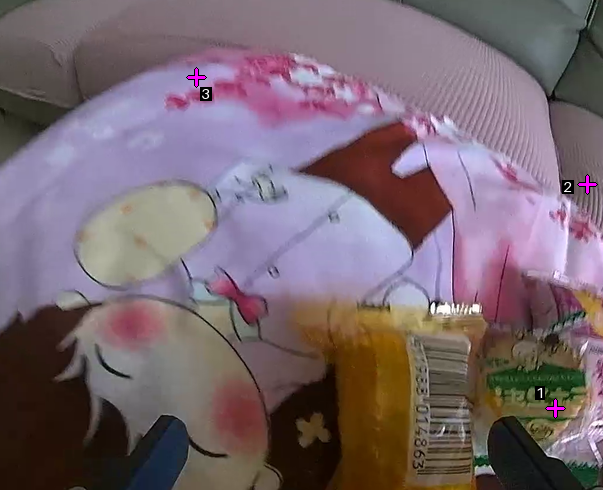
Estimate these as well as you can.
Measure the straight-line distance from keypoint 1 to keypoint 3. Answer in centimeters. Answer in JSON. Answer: {"value_cm": 31.0}
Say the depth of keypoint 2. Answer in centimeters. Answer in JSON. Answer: {"value_cm": 35.0}
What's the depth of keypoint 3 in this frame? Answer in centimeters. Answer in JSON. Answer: {"value_cm": 26.1}
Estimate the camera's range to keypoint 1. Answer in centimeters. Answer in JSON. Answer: {"value_cm": 10.3}
